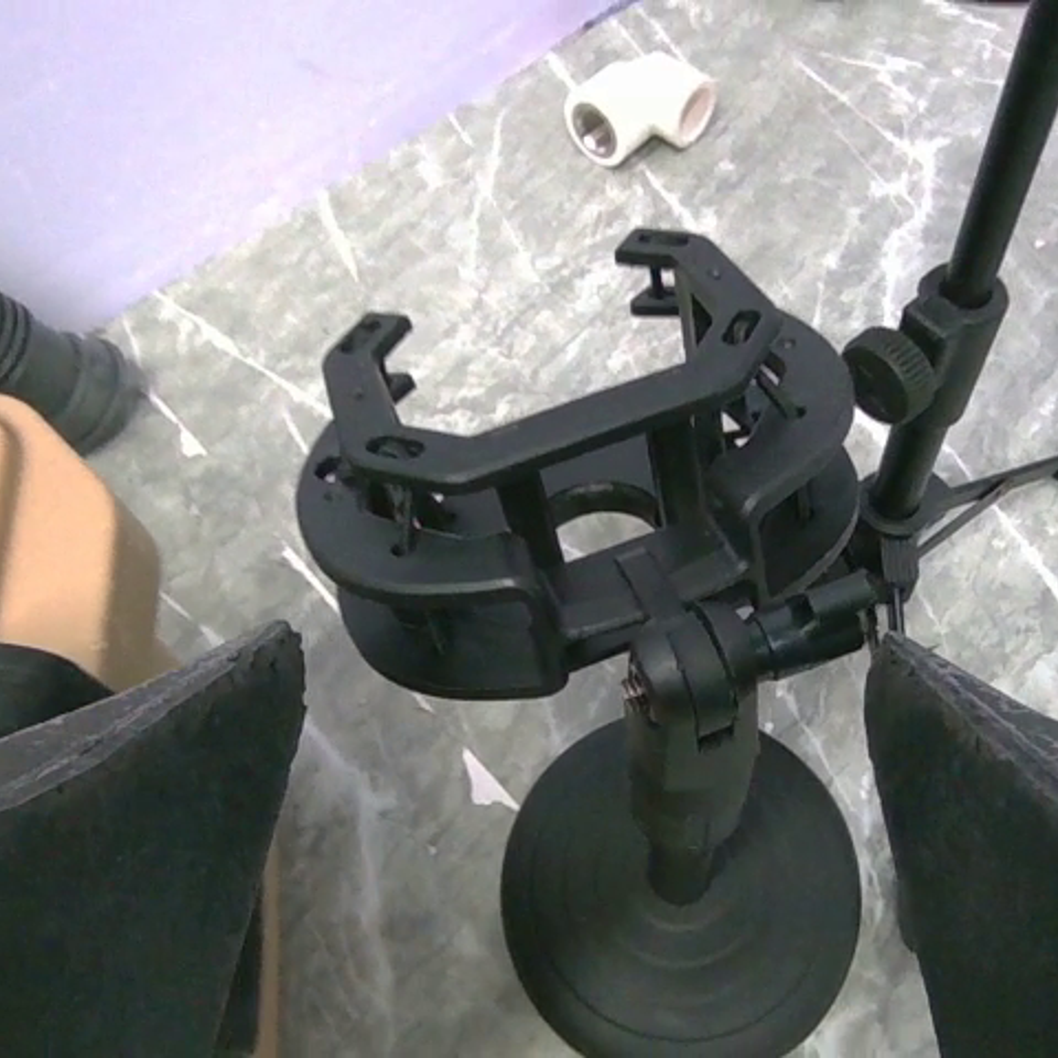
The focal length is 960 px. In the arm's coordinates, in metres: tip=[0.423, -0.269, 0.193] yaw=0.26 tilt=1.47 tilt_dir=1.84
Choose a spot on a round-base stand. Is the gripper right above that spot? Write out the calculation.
Round-base stand: pixel (699, 979)
Spot straight below the gripper: (586, 653)
Error right in the image ~ 0.018 m
Error up in the image ~ -0.025 m
Image right, in the arm's axes = (cos(yaw), sin(yaw)) = (cos(0.26), sin(0.26)) = (0.966, 0.257)
Image up, in the arm's axes = (-sin(yaw), cos(yaw)) = (-0.257, 0.966)
Move = error right * image right + error up * image up = 0.018 * (0.966, 0.257) + (-0.025) * (-0.257, 0.966) = (0.024, -0.020) m
New position = tip + move = (0.423, -0.269) + (0.024, -0.020) = (0.447, -0.289) m
Length of the move = sqrt(0.024**2 + (-0.020)**2) = 0.031 m
Lined up (within 0.02 m)? 0.031 >= 0.02, so no
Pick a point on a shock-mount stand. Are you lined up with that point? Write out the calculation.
Shock-mount stand: pixel (719, 926)
Spot straight below the gripper: (586, 653)
Error right in the image ~ 0.025 m
Error up in the image ~ -0.012 m
Image right, in the arm's axes = (cos(yaw), sin(yaw)) = (cos(0.26), sin(0.26)) = (0.966, 0.257)
Image up, in the arm's axes = (-sin(yaw), cos(yaw)) = (-0.257, 0.966)
Move = error right * image right + error up * image up = 0.025 * (0.966, 0.257) + (-0.012) * (-0.257, 0.966) = (0.027, -0.005) m
New position = tip + move = (0.423, -0.269) + (0.027, -0.005) = (0.450, -0.274) m
Length of the move = sqrt(0.027**2 + (-0.005)**2) = 0.027 m
Lined up (within 0.02 m)? 0.027 >= 0.02, so no
